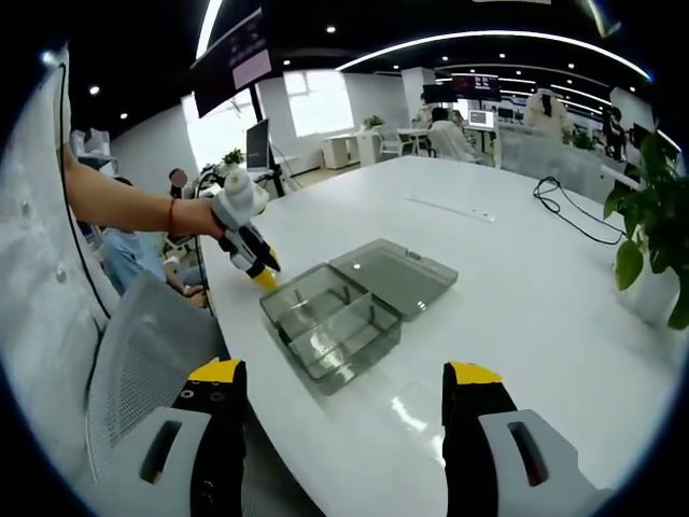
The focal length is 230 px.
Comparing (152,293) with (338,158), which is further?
(338,158)

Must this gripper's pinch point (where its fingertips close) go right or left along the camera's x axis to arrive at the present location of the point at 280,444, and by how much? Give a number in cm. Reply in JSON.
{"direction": "left", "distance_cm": 6.9}

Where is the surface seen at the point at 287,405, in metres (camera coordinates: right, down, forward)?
(-0.063, 0.154, 0.207)

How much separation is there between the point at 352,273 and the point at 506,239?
1.071 feet

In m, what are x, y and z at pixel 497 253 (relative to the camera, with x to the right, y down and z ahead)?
(0.279, -0.018, 0.351)

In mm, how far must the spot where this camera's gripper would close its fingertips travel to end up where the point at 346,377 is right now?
103

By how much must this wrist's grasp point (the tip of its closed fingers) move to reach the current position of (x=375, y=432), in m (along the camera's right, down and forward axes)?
(0.024, 0.098, 0.046)

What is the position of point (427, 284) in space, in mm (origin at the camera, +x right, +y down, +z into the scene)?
(111, 29, 294)

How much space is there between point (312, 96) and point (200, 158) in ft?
9.41

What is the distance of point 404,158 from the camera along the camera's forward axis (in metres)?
1.16

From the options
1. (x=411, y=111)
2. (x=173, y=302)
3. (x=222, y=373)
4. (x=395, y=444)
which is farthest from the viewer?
(x=411, y=111)

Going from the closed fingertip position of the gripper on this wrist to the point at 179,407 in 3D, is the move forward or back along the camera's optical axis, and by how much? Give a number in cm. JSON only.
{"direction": "back", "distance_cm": 4.8}

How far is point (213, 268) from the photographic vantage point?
1.614ft

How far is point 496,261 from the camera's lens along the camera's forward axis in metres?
0.33

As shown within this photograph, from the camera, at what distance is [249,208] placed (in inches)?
11.60

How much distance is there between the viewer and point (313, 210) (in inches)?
26.30

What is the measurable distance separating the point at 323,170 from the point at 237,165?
234.4cm

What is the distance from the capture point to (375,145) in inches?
136.69

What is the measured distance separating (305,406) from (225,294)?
285 mm

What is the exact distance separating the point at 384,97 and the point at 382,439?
6.86 meters

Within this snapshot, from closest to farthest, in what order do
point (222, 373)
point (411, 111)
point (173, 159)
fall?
point (222, 373), point (173, 159), point (411, 111)

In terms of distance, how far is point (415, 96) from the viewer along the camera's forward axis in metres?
4.25

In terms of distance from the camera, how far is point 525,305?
9.65 inches

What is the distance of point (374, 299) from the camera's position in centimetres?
26.6

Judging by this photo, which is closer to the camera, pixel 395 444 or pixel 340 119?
pixel 395 444

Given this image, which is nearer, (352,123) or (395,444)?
(395,444)

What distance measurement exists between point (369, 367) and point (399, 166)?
3.213ft
